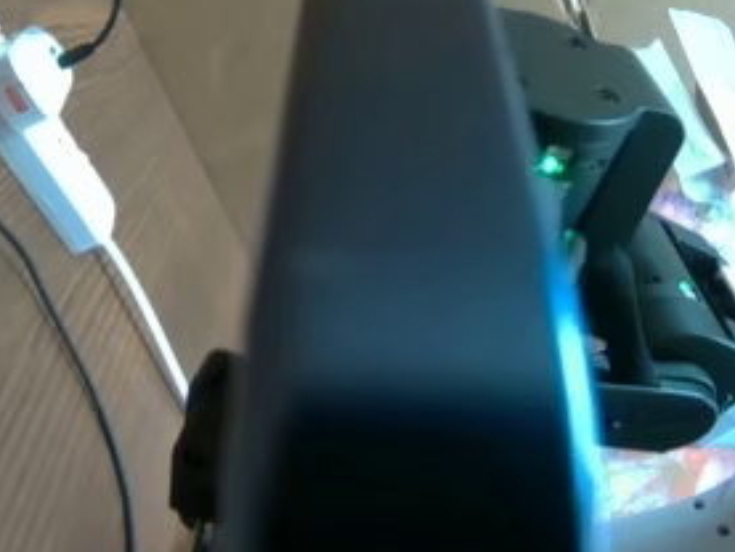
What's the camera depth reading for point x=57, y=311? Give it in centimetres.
around 54.1 centimetres
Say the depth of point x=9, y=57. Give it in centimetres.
around 50.0 centimetres
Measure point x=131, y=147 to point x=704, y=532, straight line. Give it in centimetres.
around 55.3 centimetres
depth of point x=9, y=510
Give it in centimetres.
around 43.3 centimetres
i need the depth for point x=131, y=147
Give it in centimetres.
around 76.9 centimetres
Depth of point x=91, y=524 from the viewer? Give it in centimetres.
around 50.2 centimetres
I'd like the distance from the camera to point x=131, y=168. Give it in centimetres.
around 75.4 centimetres
